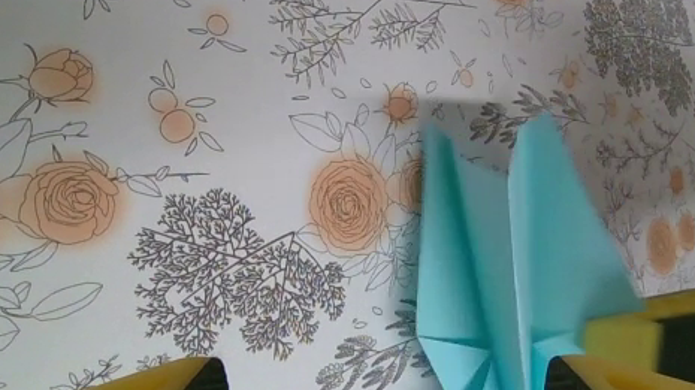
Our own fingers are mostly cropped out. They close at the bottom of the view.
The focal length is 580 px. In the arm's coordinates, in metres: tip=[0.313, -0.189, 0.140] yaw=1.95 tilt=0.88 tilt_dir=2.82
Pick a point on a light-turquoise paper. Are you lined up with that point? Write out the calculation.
Light-turquoise paper: at (522, 265)
Where the gripper would land, going straight down: (150, 331)
Offset right in the image ≈ 0.136 m
Offset up in the image ≈ 0.021 m
Image right, in the arm's axes = (cos(yaw), sin(yaw)) = (cos(1.95), sin(1.95)) = (-0.370, 0.929)
Image up, in the arm's axes = (-sin(yaw), cos(yaw)) = (-0.929, -0.370)
Move = offset right × image right + offset up × image up = 0.136 × (-0.370, 0.929) + 0.021 × (-0.929, -0.370) = (-0.070, 0.119) m
Goal = tip + move = (0.313, -0.189) + (-0.070, 0.119) = (0.243, -0.070) m
Length of the move = √((-0.070)² + 0.119²) = 0.138 m
Lined up (within 0.02 m)? 0.138 ≥ 0.02, so no
